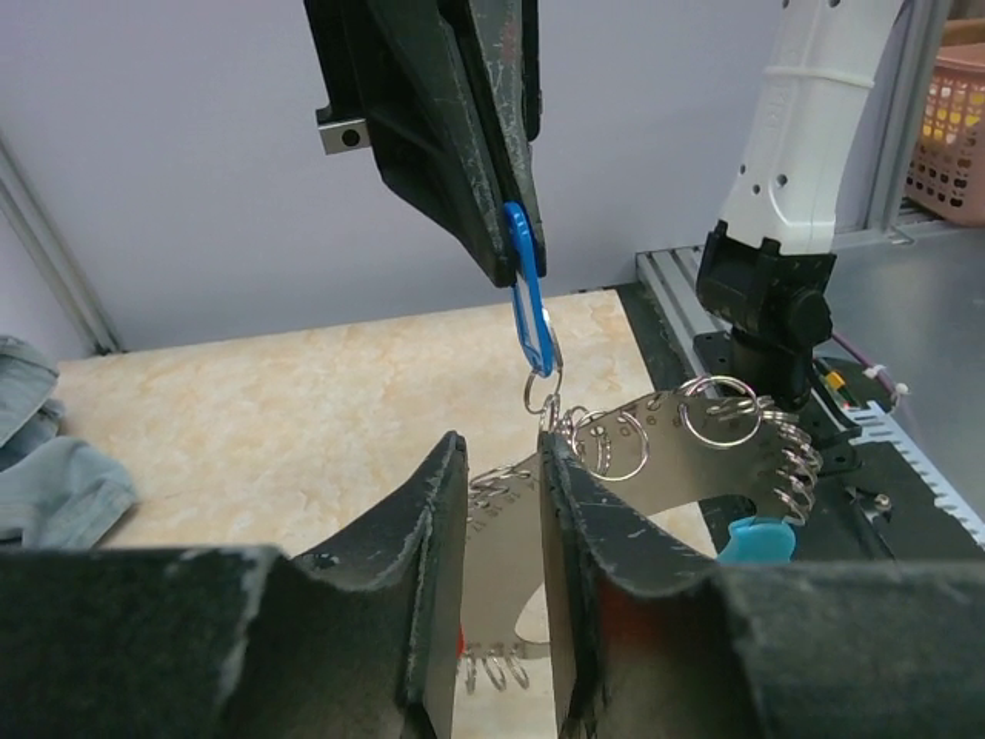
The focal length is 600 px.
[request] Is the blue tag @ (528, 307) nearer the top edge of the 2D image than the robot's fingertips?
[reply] yes
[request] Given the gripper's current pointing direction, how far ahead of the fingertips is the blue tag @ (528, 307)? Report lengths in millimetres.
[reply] 34 mm
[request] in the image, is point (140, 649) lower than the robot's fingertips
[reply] yes
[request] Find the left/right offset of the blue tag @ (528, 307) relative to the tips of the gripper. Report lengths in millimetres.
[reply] right by 6 mm
